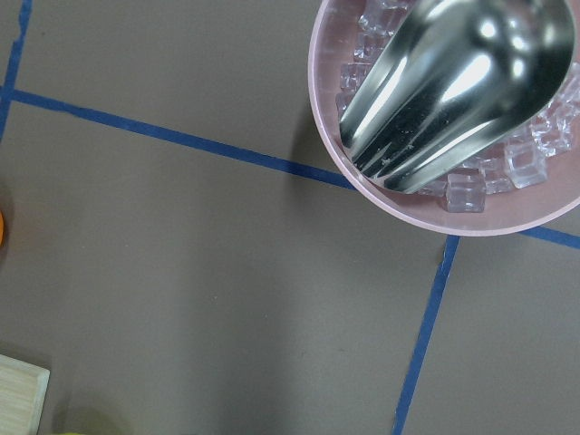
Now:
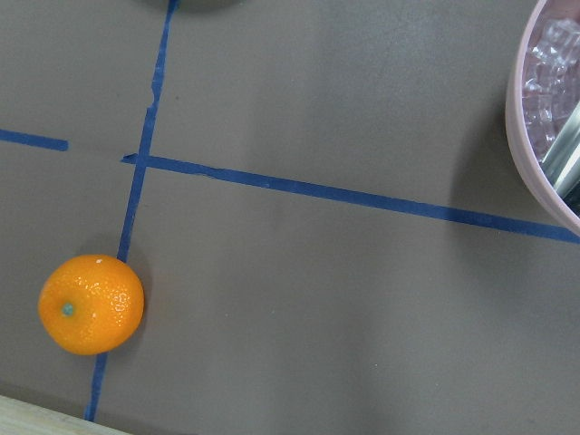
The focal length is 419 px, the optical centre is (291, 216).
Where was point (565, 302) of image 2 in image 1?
[378, 250]
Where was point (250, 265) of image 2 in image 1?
[107, 201]
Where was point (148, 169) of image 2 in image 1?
[12, 102]
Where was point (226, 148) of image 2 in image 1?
[89, 88]
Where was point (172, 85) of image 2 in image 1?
[39, 20]
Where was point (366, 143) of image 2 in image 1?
[220, 95]
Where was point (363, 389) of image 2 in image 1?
[203, 317]
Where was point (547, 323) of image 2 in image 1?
[362, 268]
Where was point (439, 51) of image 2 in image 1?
[293, 13]
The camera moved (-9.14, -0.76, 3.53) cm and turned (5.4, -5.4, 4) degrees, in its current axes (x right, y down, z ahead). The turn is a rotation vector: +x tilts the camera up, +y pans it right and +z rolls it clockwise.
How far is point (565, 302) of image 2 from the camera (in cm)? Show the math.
In image 1: (378, 250)
Lens distortion: small
Without the rotation = (378, 250) rotated by (-5.4, 5.4, -4) degrees = (425, 284)
Disparity in x = 425 - 565 = -140 px
Pixels from centre = 425 - 291 = 134 px
Depth = (focal length * move right - pixels from centre * move ahead) / disparity = (419 * (-9.14) - 134 * 3.53) / (-140) = (-3829.66 - 473.02) / (-140) = -4302.68 / (-140) = 30.7 cm
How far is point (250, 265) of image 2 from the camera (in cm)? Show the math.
In image 1: (107, 201)
Lens distortion: small
Without the rotation = (107, 201) rotated by (-5.4, 5.4, -4) degrees = (153, 251)
Disparity in x = 153 - 250 = -97 px
Pixels from centre = 153 - 291 = -138 px
Depth = (focal length * move right - pixels from centre * move ahead) / disparity = (419 * (-9.14) - (-138) * 3.53) / (-97) = (-3829.66 - (-487.14)) / (-97) = -3342.52 / (-97) = 34.5 cm
